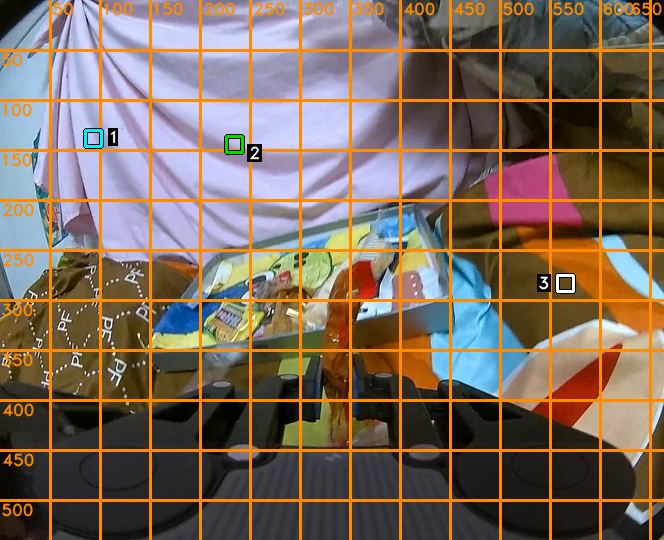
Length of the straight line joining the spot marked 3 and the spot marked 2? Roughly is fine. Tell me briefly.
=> roughly 50 centimeters
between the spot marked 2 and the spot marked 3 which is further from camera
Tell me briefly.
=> The spot marked 2 lies farther out.
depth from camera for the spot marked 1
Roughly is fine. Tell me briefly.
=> Close to 45 centimeters.
